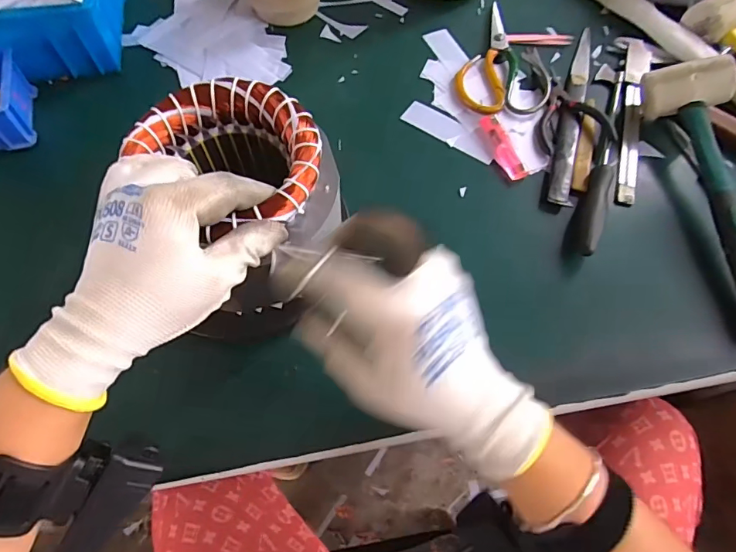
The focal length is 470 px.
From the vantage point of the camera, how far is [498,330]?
422mm

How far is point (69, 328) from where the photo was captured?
8.98 inches

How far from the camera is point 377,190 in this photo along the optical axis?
48.3 centimetres

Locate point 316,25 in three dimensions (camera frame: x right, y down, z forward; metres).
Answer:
(-0.063, -0.310, 0.576)

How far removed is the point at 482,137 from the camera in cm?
49.5

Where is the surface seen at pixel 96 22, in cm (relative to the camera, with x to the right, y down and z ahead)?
(-28.3, -26.5, 48.7)

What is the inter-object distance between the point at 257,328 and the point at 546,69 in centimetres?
43.4

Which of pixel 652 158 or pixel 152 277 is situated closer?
pixel 152 277

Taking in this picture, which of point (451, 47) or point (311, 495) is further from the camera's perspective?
point (311, 495)

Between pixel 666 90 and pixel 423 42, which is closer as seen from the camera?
pixel 666 90

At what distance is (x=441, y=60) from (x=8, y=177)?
48.9 centimetres

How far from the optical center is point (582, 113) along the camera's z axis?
0.511 m

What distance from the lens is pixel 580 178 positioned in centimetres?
46.9

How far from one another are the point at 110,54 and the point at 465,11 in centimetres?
42.4

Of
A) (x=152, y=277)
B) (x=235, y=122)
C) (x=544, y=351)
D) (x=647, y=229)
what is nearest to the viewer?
(x=152, y=277)

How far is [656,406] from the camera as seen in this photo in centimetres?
54.7

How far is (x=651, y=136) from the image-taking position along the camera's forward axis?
0.530m

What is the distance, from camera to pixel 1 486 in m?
0.217

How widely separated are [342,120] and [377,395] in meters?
0.341

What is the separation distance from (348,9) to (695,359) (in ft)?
1.783

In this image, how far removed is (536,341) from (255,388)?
0.247 metres

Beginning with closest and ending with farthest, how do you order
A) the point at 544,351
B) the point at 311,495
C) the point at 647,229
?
the point at 544,351 < the point at 647,229 < the point at 311,495

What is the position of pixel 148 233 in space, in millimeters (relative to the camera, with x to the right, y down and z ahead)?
(-109, -21, 233)
